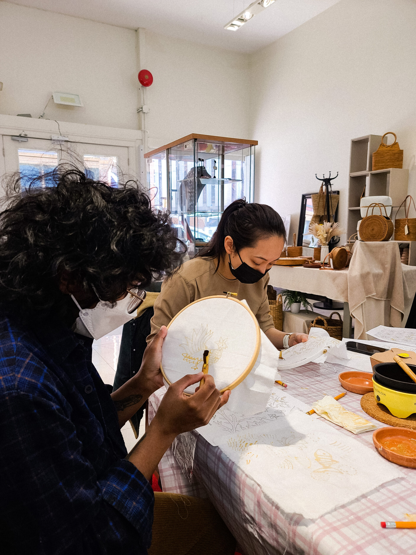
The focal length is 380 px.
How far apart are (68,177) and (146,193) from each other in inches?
6.3

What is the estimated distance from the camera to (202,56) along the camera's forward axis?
5742 millimetres

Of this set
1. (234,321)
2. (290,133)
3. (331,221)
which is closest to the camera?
(234,321)

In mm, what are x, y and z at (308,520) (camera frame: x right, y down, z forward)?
(181, 436, 681)

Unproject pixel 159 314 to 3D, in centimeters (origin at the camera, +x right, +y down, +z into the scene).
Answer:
(-20, 15, 157)

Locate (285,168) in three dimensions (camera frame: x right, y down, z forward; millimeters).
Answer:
(1110, -1545, 5395)

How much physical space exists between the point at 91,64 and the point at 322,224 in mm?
3683

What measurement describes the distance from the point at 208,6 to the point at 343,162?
248cm

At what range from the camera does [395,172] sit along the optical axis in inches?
142

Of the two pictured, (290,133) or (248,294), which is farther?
(290,133)

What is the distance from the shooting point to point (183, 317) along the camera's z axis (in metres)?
1.09

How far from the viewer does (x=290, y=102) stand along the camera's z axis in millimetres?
5281

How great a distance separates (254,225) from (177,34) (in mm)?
4936

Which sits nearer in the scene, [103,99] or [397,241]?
[397,241]

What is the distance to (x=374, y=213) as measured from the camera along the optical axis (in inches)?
127

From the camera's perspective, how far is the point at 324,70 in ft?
15.3

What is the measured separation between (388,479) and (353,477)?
69mm

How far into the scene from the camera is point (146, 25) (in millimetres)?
5129

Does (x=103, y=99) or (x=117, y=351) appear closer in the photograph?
(x=117, y=351)

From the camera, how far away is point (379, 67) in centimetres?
392

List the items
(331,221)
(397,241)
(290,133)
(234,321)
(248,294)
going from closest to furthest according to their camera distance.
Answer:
(234,321) < (248,294) < (397,241) < (331,221) < (290,133)

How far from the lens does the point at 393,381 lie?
1.01 m

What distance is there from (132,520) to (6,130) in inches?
200
